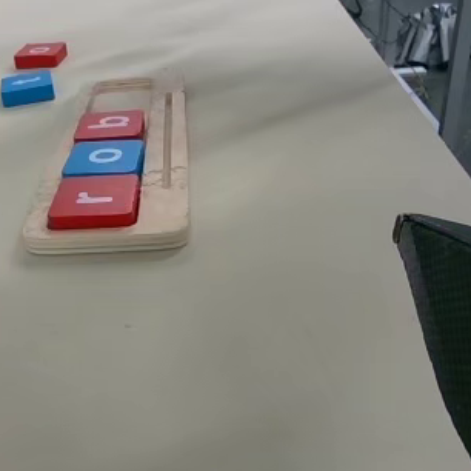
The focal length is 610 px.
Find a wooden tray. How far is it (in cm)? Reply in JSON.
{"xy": [160, 228], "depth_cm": 23.2}
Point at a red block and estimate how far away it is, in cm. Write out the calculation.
Location: (93, 202)
Opposite edges: (53, 202), (137, 202)
Span in the image = 137 - 53 = 84 px
True span ≈ 3.5 cm
Depth = focal length × true span / span in the image = 610 × 3.5 / 84 = 25.4 cm
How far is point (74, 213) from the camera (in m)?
0.234
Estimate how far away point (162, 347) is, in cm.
18.8
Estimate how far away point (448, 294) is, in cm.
8.6
